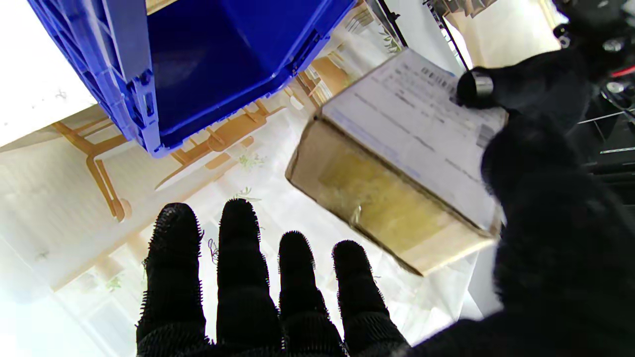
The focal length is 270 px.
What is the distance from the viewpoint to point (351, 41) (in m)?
1.161

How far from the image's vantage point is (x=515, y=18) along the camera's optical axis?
241.9 centimetres

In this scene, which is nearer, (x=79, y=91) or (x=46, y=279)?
(x=79, y=91)

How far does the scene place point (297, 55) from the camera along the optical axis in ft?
1.071

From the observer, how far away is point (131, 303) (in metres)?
0.475

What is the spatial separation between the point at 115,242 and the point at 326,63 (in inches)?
33.84

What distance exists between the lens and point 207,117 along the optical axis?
0.299m

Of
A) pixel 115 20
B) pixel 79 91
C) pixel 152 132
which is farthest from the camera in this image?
pixel 79 91

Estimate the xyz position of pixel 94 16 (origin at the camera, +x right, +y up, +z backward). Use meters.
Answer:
(-0.081, 0.062, -0.100)

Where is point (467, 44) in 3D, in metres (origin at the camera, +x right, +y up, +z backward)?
(1.194, 1.048, -2.057)

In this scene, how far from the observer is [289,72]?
0.343 meters

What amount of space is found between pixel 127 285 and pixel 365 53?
114.7cm

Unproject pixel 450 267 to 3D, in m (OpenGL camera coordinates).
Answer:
(0.484, -0.299, -0.935)

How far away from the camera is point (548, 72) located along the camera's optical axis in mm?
185

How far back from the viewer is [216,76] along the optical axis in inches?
11.91

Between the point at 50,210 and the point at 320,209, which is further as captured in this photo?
the point at 320,209

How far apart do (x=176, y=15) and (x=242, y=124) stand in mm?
430

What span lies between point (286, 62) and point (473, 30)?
2485 millimetres

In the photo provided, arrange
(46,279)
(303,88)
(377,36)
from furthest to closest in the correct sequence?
(377,36) → (303,88) → (46,279)

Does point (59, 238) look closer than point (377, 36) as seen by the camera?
Yes

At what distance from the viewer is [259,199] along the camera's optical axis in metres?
0.645

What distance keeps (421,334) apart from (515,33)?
2.753 metres

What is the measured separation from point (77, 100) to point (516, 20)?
3276mm
